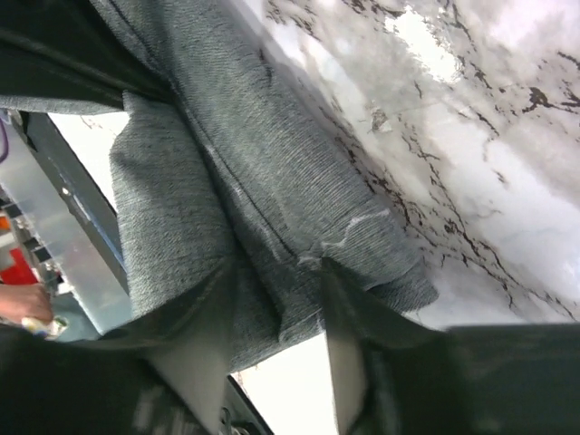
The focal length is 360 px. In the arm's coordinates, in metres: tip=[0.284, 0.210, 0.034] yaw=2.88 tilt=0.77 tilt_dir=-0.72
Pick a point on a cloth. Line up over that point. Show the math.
Cloth: at (224, 169)
Going straight down, the gripper lands at: (285, 261)
Offset right in the picture ≈ -0.038 m
Offset up in the picture ≈ 0.030 m
Picture right, in the arm's axes = (cos(yaw), sin(yaw)) = (cos(2.88), sin(2.88)) = (-0.966, 0.259)
Picture up, in the arm's axes = (-sin(yaw), cos(yaw)) = (-0.259, -0.966)
Move = offset right × picture right + offset up × picture up = -0.038 × (-0.966, 0.259) + 0.030 × (-0.259, -0.966) = (0.029, -0.039) m
Target = tip + move = (0.284, 0.210) + (0.029, -0.039) = (0.313, 0.171) m
Distance to move = √(0.029² + (-0.039)²) = 0.049 m
Lined up to begin with (within 0.02 m)? 0.049 ≥ 0.02, so no
